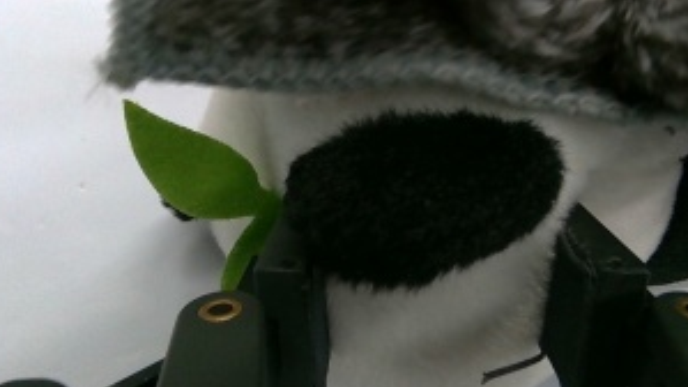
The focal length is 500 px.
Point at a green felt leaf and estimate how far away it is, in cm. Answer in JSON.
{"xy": [203, 176], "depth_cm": 9.6}
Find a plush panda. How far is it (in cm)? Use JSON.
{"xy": [477, 77], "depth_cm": 7.4}
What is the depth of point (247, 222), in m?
0.10
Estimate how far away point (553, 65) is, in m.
0.07
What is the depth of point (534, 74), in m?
0.08
